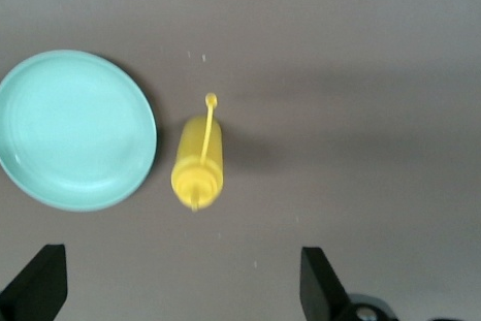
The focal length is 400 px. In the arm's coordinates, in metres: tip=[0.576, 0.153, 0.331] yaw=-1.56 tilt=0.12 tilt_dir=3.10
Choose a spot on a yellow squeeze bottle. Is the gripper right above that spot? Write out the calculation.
Yellow squeeze bottle: at (196, 178)
Spot straight below the gripper: (204, 94)
Error right in the image ≈ -0.004 m
Error up in the image ≈ -0.045 m
Image right, in the arm's axes = (cos(yaw), sin(yaw)) = (cos(-1.56), sin(-1.56)) = (0.011, -1.000)
Image up, in the arm's axes = (-sin(yaw), cos(yaw)) = (1.000, 0.011)
Move = error right × image right + error up × image up = -0.004 × (0.011, -1.000) + (-0.045) × (1.000, 0.011) = (-0.045, 0.004) m
Target = tip + move = (0.576, 0.153) + (-0.045, 0.004) = (0.531, 0.157) m
Distance to move = √((-0.045)² + 0.004²) = 0.045 m
Lined up (within 0.02 m)? 0.045 ≥ 0.02, so no
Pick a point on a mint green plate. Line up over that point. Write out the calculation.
Mint green plate: at (72, 128)
Spot straight below the gripper: (204, 94)
Error right in the image ≈ -0.163 m
Error up in the image ≈ -0.040 m
Image right, in the arm's axes = (cos(yaw), sin(yaw)) = (cos(-1.56), sin(-1.56)) = (0.011, -1.000)
Image up, in the arm's axes = (-sin(yaw), cos(yaw)) = (1.000, 0.011)
Move = error right × image right + error up × image up = -0.163 × (0.011, -1.000) + (-0.040) × (1.000, 0.011) = (-0.042, 0.163) m
Target = tip + move = (0.576, 0.153) + (-0.042, 0.163) = (0.534, 0.316) m
Distance to move = √((-0.042)² + 0.163²) = 0.168 m
Lined up before moving (within 0.02 m)? 0.168 ≥ 0.02, so no
